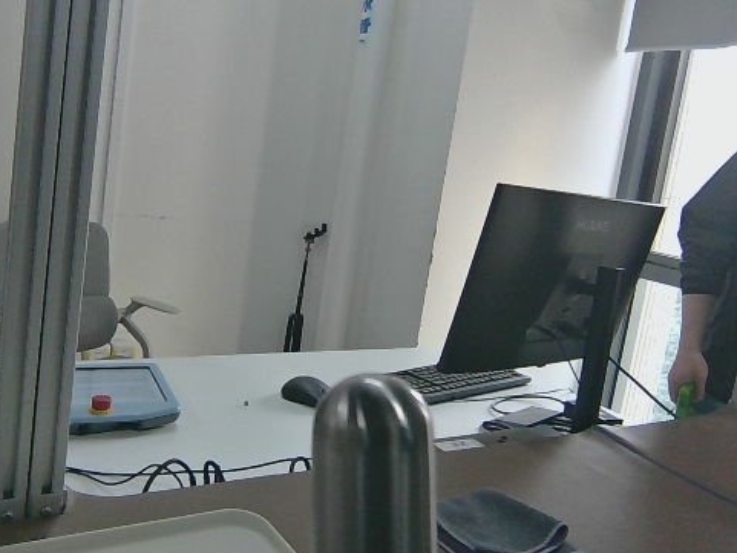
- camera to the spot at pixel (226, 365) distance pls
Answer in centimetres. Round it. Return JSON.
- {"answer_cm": 146}
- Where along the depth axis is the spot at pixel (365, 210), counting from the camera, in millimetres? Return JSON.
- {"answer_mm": 2764}
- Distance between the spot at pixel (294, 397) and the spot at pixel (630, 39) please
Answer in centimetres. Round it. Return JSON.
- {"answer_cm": 221}
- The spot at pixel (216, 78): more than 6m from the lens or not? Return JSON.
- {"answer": false}
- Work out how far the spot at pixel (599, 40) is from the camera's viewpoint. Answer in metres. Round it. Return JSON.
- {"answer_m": 2.79}
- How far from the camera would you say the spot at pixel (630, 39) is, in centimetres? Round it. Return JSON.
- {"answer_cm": 282}
